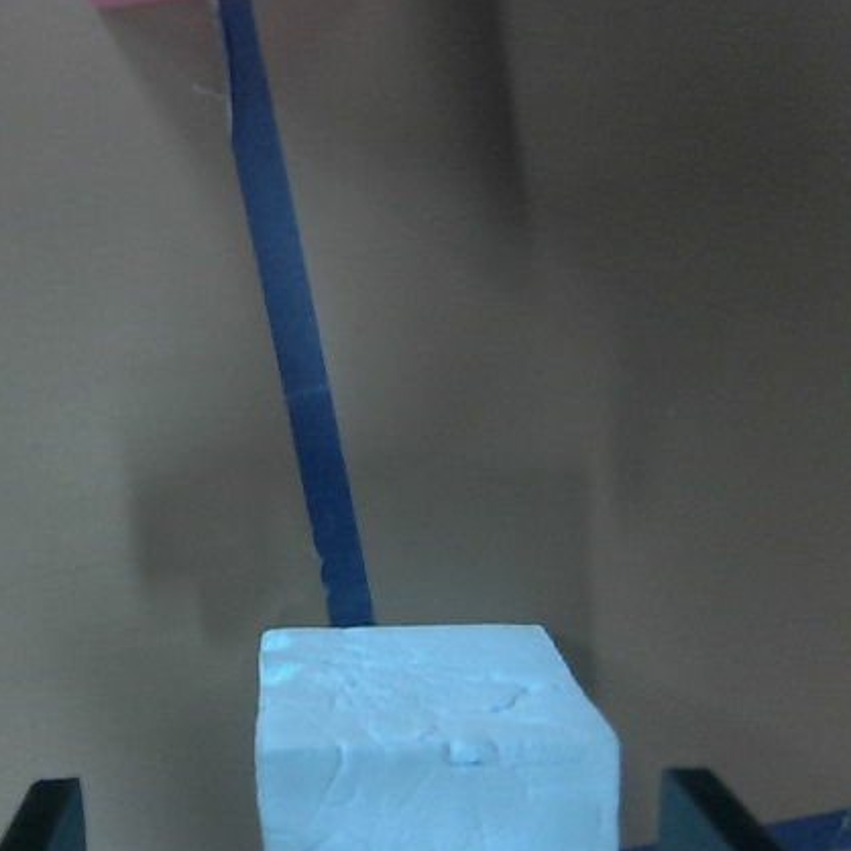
**Question:** Determine how far the end effector tips are from the block at pixel (430, 776).
**Answer:** 0.6 inches

